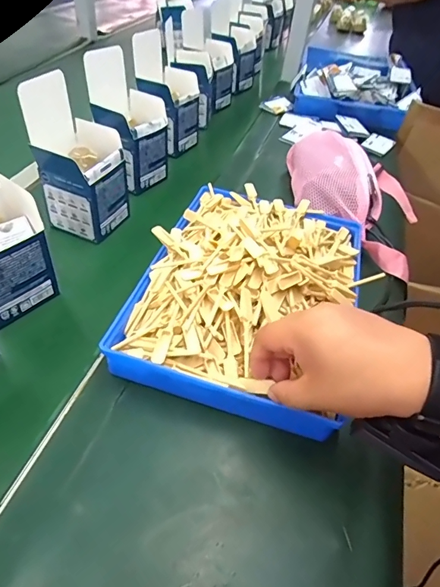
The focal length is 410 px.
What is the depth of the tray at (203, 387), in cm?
47.2
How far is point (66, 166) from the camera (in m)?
0.493
